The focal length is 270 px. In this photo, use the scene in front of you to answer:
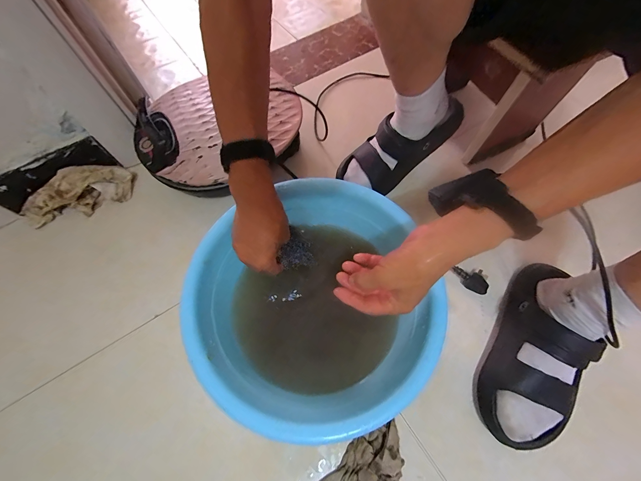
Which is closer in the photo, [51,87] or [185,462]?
[185,462]

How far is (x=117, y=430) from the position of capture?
395 millimetres

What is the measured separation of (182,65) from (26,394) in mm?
792

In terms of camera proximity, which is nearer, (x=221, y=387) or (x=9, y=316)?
(x=221, y=387)

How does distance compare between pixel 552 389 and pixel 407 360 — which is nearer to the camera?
pixel 407 360

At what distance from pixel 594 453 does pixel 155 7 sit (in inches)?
62.29

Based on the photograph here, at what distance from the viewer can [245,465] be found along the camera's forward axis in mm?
382

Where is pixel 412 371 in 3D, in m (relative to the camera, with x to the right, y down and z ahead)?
(0.113, 0.159, 0.334)

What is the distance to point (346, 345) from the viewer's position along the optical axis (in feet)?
1.428

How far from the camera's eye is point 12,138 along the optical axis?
44.4 cm

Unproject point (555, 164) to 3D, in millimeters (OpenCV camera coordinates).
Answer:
(213, -69, 247)

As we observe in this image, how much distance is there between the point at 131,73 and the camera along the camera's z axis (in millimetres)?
609

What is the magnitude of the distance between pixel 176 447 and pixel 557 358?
550 millimetres

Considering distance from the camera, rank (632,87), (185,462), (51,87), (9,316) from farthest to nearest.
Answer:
(9,316)
(51,87)
(185,462)
(632,87)

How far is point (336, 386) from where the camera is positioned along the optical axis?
400mm

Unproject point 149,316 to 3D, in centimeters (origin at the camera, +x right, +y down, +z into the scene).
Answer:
(-28.8, 12.9, 46.2)

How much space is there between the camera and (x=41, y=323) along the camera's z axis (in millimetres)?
458

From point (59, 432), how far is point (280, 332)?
342mm

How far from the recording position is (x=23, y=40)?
0.379 meters

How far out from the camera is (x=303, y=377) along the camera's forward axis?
16.00 inches

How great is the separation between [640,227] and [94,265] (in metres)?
1.032

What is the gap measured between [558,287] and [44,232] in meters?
0.888

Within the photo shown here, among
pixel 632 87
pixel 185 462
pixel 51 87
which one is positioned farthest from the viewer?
pixel 51 87
